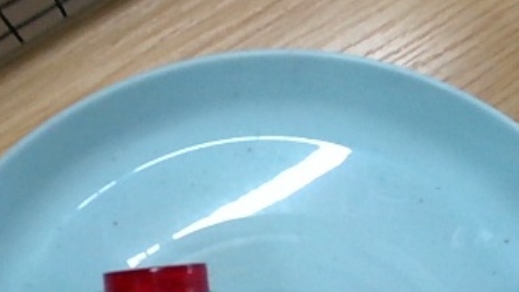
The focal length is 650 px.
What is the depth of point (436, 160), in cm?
16.0
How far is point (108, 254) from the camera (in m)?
0.155
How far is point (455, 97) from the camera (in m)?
0.154
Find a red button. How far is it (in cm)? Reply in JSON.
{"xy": [130, 286], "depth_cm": 14.1}
